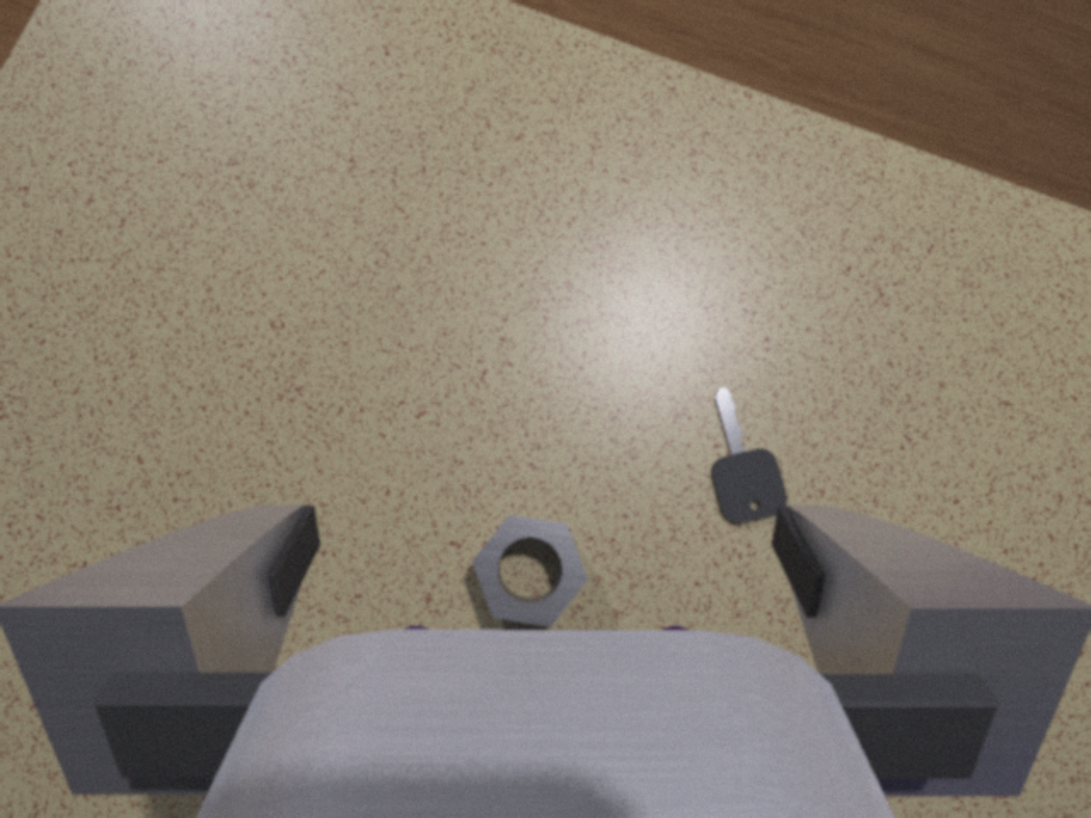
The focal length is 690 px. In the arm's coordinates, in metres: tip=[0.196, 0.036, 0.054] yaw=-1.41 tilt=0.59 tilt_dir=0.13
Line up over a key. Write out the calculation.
Key: at (745, 472)
Where the gripper would land: (539, 522)
Offset right in the picture ≈ 0.085 m
Offset up in the picture ≈ 0.021 m
Picture right, in the arm's axes = (cos(yaw), sin(yaw)) = (cos(-1.41), sin(-1.41)) = (0.160, -0.987)
Picture up, in the arm's axes = (-sin(yaw), cos(yaw)) = (0.987, 0.160)
Move = offset right × picture right + offset up × picture up = 0.085 × (0.160, -0.987) + 0.021 × (0.987, 0.160) = (0.034, -0.081) m
Target = tip + move = (0.196, 0.036) + (0.034, -0.081) = (0.230, -0.045) m
Length of the move = √(0.034² + (-0.081)²) = 0.088 m
Lined up already (within 0.02 m)? 0.088 ≥ 0.02, so no
